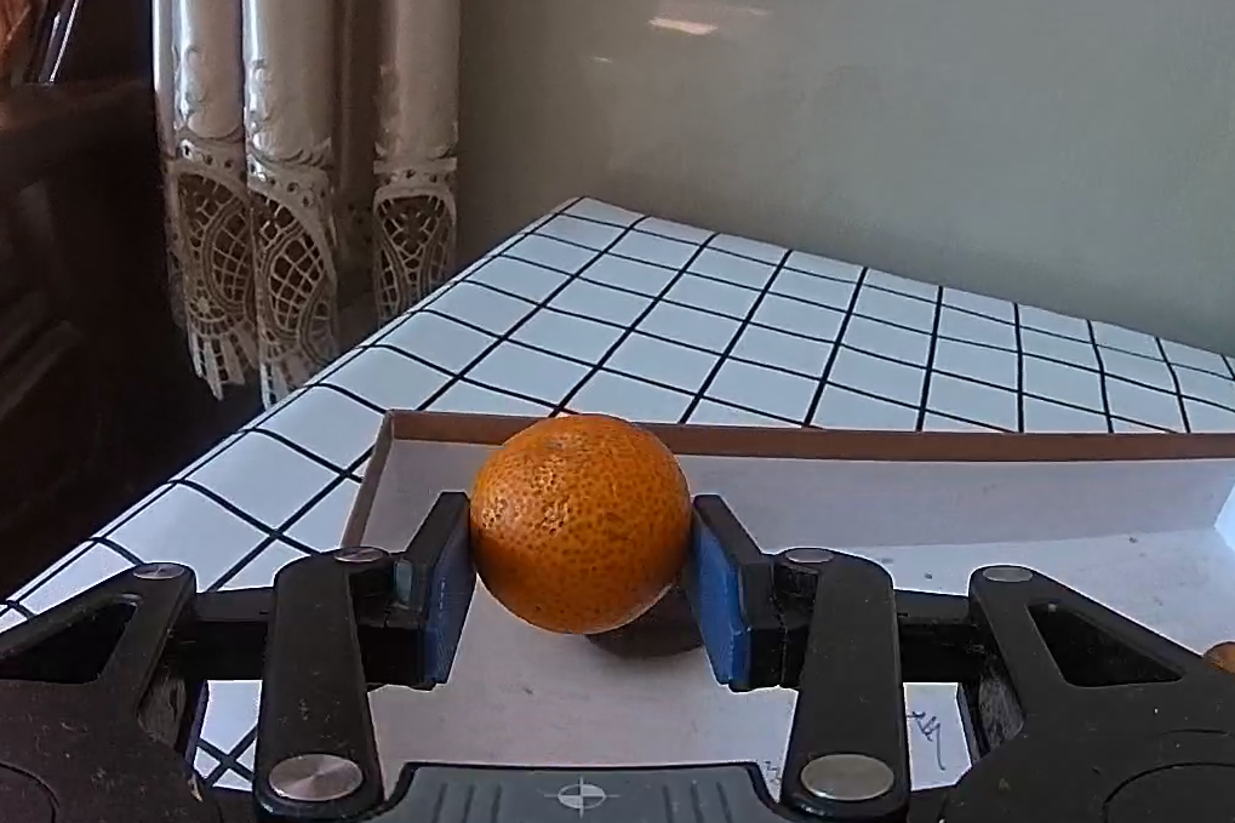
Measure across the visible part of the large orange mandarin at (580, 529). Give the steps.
Physical span ≈ 3.5 cm
Edge pixels: (580, 416), (580, 633)
Span in pixels = 633 − 416 = 217 px
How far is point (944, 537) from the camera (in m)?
0.293
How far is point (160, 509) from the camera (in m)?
0.283
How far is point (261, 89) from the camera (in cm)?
50.9
